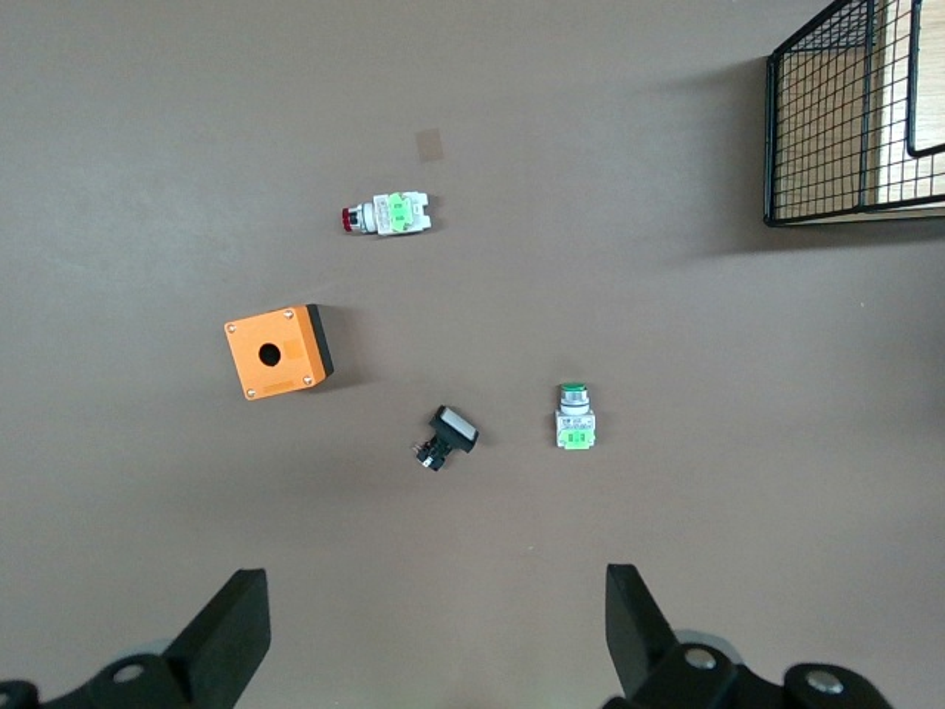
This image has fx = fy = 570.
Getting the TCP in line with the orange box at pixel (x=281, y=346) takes seventeen centimetres to the left and four centimetres up.
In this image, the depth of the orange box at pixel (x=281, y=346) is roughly fifty-three centimetres.
